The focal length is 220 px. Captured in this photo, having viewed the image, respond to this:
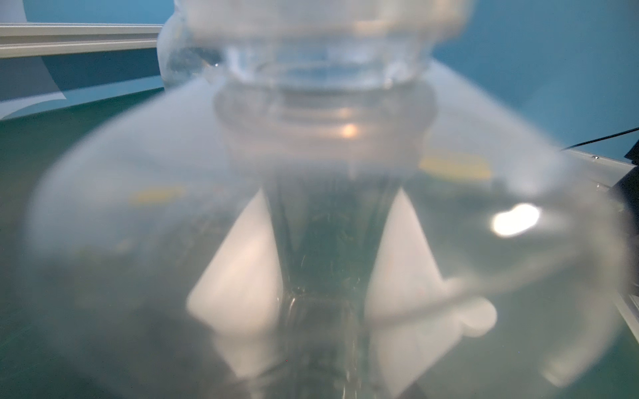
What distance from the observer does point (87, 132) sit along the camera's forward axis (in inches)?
10.58

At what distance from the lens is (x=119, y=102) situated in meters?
0.346

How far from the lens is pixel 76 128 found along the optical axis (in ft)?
0.893

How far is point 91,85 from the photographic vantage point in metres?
0.351

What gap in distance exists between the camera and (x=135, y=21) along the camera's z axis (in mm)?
397

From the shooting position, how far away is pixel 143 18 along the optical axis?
406mm
